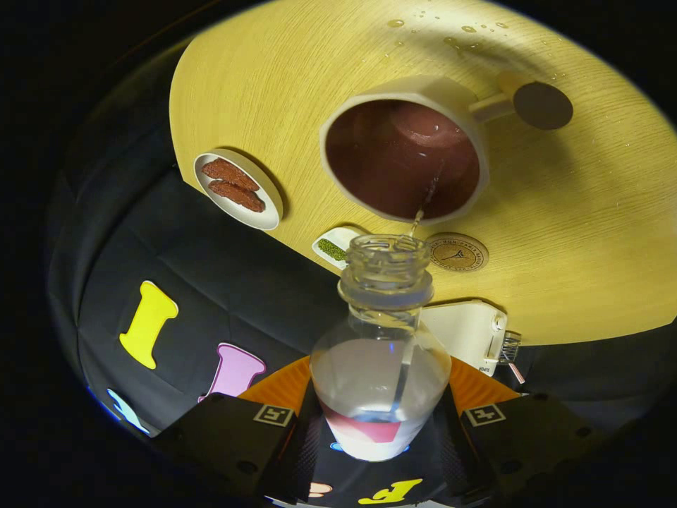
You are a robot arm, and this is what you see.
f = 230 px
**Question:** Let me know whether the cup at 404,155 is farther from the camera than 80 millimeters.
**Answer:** yes

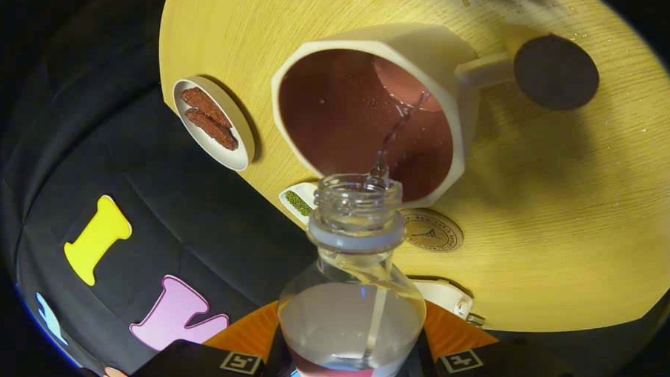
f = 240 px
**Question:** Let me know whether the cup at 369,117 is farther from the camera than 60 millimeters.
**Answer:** yes

